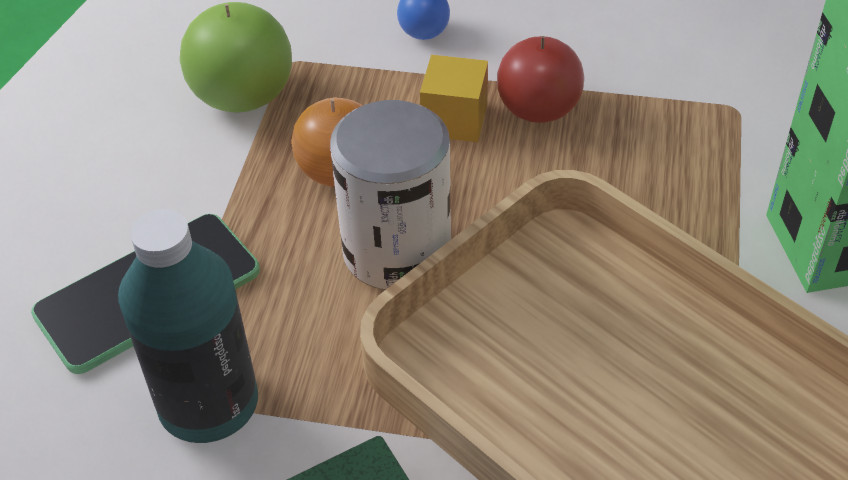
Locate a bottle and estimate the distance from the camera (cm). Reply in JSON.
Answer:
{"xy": [187, 331], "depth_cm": 64.1}

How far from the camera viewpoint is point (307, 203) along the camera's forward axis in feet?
2.795

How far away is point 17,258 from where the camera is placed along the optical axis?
32.46 inches

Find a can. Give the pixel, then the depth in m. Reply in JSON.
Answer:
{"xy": [391, 188], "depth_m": 0.719}

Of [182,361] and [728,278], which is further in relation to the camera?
[728,278]

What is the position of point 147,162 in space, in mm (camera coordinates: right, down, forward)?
(-205, -57, 884)

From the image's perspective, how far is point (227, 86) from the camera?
2.851ft

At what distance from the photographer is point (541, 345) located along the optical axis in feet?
2.492

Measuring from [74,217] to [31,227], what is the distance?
3.0 cm

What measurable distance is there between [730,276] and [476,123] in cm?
22.4

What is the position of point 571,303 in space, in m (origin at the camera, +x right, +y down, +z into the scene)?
(0.097, 0.042, 0.782)

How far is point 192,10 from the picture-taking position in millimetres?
1005

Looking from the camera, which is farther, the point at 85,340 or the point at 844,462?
the point at 85,340

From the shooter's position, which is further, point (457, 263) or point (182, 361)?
point (457, 263)

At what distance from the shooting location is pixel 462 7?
99.8cm

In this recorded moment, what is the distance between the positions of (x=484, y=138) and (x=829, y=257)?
0.870 ft

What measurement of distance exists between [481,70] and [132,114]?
272mm

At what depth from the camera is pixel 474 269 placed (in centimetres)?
80.3

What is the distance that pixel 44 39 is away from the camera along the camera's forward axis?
248.3cm
